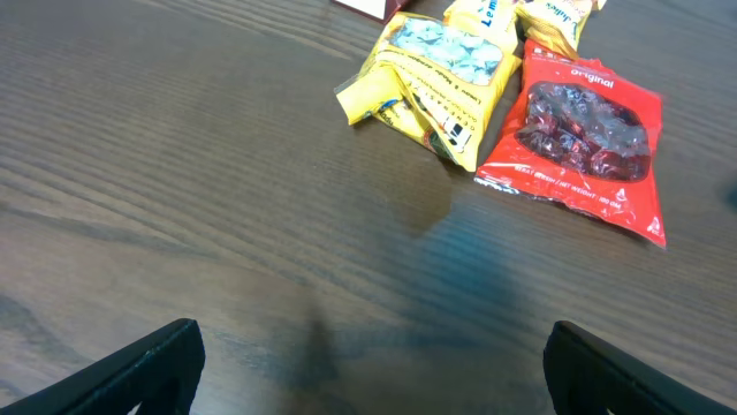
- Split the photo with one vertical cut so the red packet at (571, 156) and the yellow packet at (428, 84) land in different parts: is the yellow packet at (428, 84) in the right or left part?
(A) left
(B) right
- A
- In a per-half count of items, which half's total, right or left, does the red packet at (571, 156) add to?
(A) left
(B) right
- B
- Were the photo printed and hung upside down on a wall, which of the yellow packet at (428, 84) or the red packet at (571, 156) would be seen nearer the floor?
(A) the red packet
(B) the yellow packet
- B
